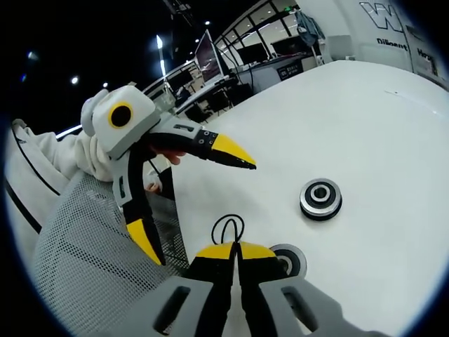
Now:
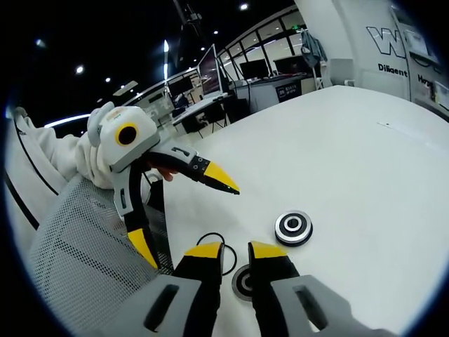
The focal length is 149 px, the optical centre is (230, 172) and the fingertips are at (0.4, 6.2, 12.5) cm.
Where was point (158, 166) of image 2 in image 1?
[163, 149]
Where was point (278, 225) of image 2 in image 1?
[303, 196]
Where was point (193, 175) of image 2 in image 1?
[200, 152]
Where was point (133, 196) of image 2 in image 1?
[133, 183]
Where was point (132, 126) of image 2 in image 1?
[125, 105]
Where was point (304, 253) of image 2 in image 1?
[335, 227]
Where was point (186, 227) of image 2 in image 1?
[199, 213]
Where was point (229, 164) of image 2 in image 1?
[240, 140]
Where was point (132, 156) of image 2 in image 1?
[130, 140]
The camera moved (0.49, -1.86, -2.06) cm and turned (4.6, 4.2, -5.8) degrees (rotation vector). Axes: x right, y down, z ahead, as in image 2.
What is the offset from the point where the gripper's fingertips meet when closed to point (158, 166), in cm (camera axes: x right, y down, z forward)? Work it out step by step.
Same point in image 1: (163, 149)
Lens distortion: too large to triangulate
Estimated depth ≈ 19.2 cm
Right of the camera ≈ -10.2 cm
Down from the camera ≈ -0.9 cm
Offset = (right, down, depth) − fingertips = (-10.2, -0.9, 19.2) − (0.4, 6.2, 12.5) = (-10.6, -7.1, 6.7) cm
Between the fingers? no
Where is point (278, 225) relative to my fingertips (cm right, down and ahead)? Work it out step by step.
Same point in image 1: (303, 196)
Lens distortion: too large to triangulate
Estimated depth ≈ 15.4 cm
Right of the camera ≈ 5.3 cm
Down from the camera ≈ 5.9 cm
Offset = (right, down, depth) − fingertips = (5.3, 5.9, 15.4) − (0.4, 6.2, 12.5) = (4.9, -0.3, 2.9) cm
Between the fingers? no
